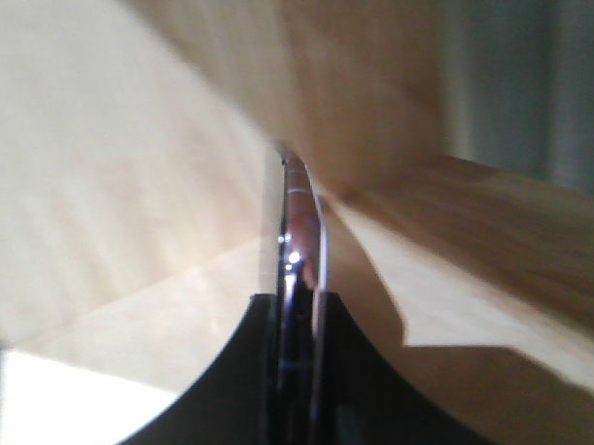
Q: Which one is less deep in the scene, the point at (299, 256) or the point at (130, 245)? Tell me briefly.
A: The point at (299, 256), I think.
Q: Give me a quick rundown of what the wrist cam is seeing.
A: The view is blurry and looks into a corner formed by pale, wood-toned panels. A dark, glossy, narrow object points up from the bottom centre, with a shadow to its right. There's a very bright white patch at the lower left and a grey area at the upper right.
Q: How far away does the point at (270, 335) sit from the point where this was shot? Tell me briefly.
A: That's 9.4 cm.
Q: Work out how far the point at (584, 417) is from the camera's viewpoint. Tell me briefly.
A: It's about 15.4 cm away.
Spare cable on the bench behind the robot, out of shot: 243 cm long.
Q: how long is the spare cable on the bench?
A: 243 cm
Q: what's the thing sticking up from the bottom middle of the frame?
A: a dark, glossy, narrow object, possibly held in the gripper
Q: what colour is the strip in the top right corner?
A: It's grey.
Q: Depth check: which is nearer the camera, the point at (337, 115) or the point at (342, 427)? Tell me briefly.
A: That's the point at (342, 427).
